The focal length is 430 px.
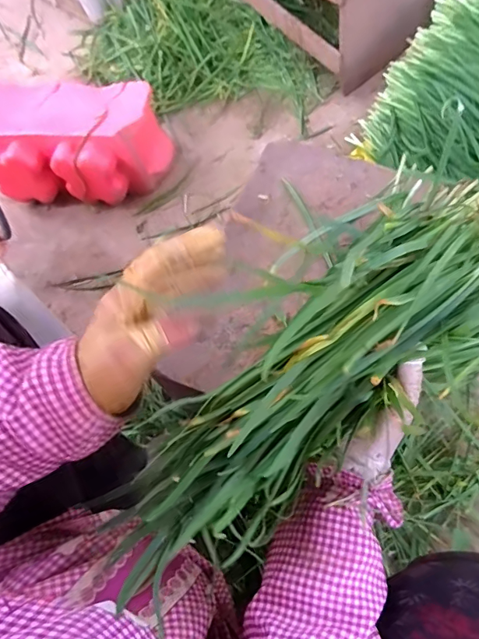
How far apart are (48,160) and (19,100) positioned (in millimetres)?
138

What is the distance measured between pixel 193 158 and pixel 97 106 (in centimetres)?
20.7

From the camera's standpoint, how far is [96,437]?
327 millimetres

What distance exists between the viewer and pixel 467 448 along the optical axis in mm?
644

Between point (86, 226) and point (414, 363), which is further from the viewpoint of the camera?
point (86, 226)

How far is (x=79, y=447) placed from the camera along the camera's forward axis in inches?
12.82

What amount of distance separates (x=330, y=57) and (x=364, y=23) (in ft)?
0.29

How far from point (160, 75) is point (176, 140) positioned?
139 mm

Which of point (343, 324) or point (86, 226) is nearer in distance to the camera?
point (343, 324)

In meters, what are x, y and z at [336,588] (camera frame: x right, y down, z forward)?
(0.073, 0.206, 0.291)

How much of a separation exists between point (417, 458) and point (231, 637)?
1.356 feet

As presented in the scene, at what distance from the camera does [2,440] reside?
0.31 meters

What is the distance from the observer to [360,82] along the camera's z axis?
1.10m

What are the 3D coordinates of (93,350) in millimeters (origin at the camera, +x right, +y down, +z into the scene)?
(-93, 26, 312)

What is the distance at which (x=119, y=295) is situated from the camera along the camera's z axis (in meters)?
0.32

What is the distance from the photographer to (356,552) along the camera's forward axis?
11.90 inches

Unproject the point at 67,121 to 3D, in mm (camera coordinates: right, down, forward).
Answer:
(-305, -353, 967)

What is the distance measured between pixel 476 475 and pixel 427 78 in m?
0.78

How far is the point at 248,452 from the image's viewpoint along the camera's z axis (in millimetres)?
307

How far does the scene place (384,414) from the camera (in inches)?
13.08
